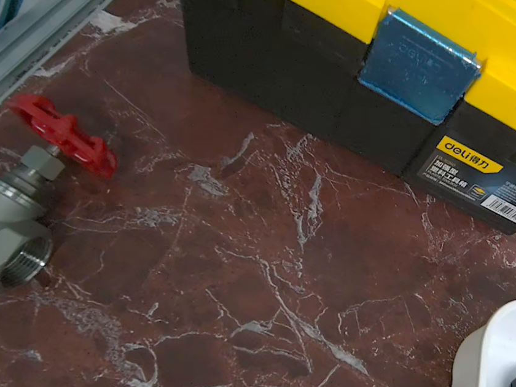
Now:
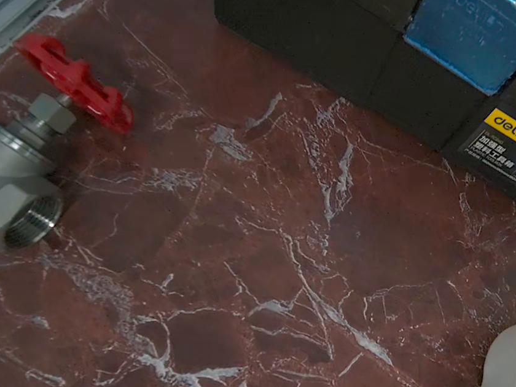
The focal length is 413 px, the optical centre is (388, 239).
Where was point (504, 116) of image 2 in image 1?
[452, 142]
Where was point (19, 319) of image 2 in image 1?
[13, 354]
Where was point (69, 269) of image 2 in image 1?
[60, 304]
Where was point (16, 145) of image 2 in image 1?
[10, 193]
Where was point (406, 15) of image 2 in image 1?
[358, 62]
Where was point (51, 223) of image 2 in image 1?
[42, 262]
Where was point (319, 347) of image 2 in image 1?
[298, 362]
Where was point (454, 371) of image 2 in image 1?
[426, 376]
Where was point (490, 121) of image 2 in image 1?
[442, 147]
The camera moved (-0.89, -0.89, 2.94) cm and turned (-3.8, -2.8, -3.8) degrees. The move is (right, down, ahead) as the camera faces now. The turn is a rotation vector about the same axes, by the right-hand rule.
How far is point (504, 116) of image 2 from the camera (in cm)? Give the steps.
Match in image 1: (452, 142)
Lens distortion: small, but non-square pixels can throw off triangulation
Depth: about 28.4 cm
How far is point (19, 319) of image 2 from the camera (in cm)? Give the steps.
Match in image 1: (13, 354)
Lens distortion: small, but non-square pixels can throw off triangulation
Depth: about 22.7 cm
